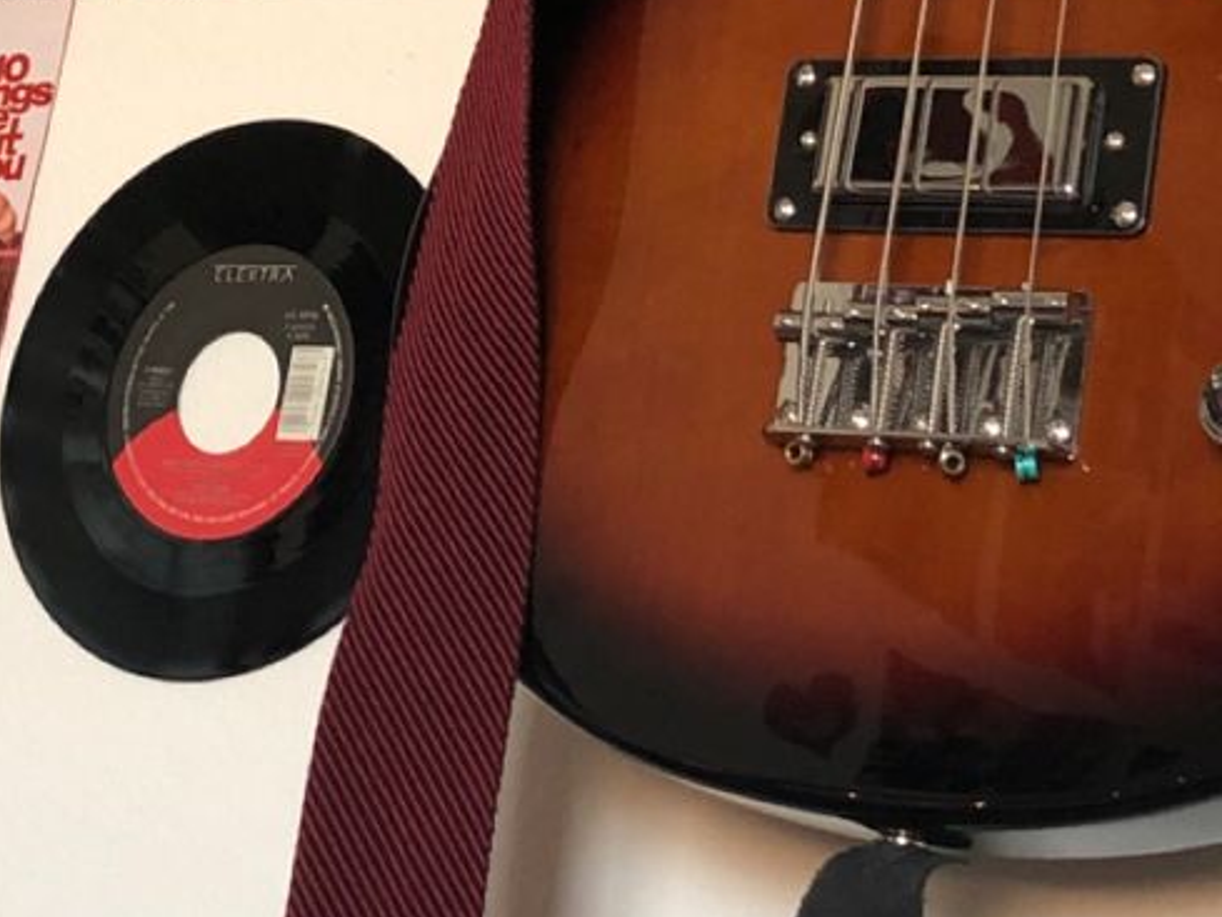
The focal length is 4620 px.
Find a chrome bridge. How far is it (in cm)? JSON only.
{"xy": [930, 373], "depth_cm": 114.0}
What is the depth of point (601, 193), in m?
1.200
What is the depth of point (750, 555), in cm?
113.9
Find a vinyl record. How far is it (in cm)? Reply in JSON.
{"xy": [211, 398], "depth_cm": 138.1}
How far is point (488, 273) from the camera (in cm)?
119.0
